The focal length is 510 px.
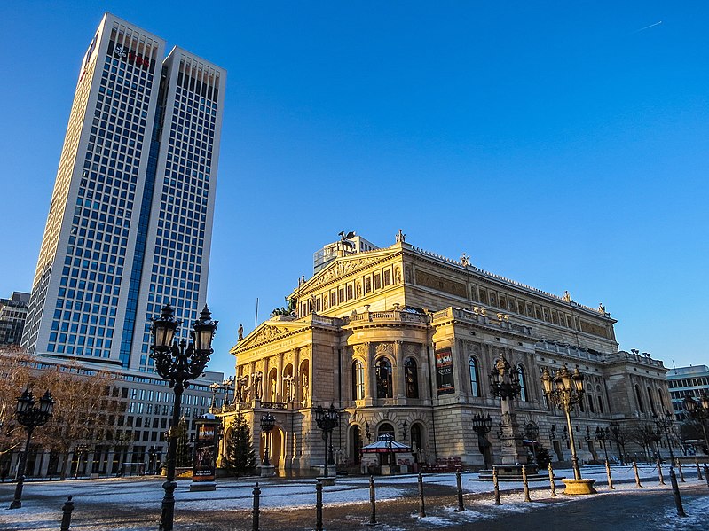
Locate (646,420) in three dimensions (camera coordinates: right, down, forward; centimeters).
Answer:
(3966, 2109, 6912)

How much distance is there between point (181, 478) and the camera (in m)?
44.1

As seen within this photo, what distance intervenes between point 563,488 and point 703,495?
20.2 ft

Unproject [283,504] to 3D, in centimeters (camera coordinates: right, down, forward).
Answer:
(-272, 917, 1948)

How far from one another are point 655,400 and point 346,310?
48.0 meters

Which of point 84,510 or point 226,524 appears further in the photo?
point 84,510

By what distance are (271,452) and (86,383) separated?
28010 millimetres

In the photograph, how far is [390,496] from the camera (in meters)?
21.0

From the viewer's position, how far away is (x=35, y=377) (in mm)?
68250

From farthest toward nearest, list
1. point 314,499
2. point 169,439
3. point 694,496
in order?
point 314,499 → point 694,496 → point 169,439

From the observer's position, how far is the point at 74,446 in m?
74.0

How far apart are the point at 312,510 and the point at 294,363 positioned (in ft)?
121

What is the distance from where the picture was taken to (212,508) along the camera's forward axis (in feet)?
62.7

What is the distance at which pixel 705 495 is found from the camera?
17.9 meters

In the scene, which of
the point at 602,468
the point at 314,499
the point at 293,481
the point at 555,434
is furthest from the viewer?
the point at 555,434

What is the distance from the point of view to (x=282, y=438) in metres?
51.8

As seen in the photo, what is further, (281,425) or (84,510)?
(281,425)

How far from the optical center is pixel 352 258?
64.5 m

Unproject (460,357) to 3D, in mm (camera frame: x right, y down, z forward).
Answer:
(10273, 8903, 49094)

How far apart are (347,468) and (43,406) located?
26.2 meters

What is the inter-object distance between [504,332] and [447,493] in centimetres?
3330

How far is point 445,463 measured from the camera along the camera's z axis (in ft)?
144

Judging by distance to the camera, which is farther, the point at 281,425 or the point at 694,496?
the point at 281,425
